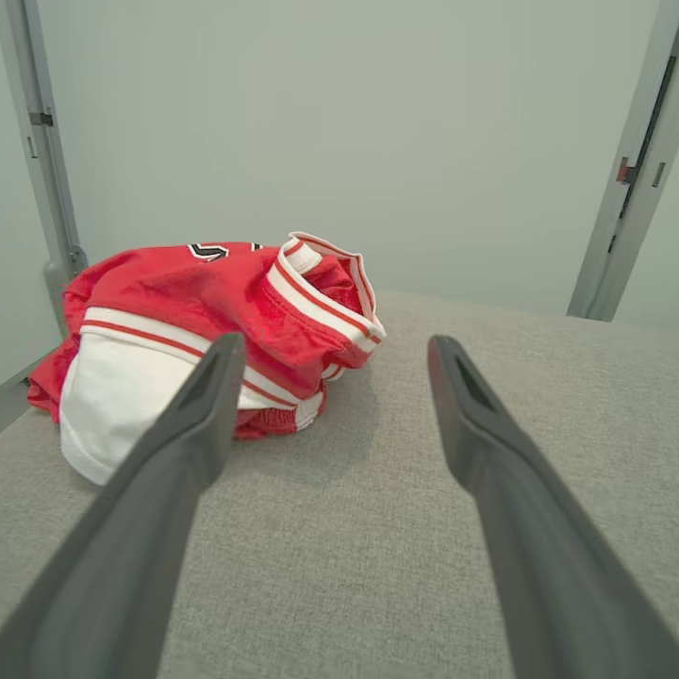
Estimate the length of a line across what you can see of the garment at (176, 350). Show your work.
Real span ≈ 26.0 cm
Opposite edges: (29, 391), (374, 297)
Span in pixels = √((374 - 29)² + (391 - 297)²) = 358 px
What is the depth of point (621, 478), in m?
0.270
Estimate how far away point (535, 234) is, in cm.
72.2
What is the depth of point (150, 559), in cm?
6.4
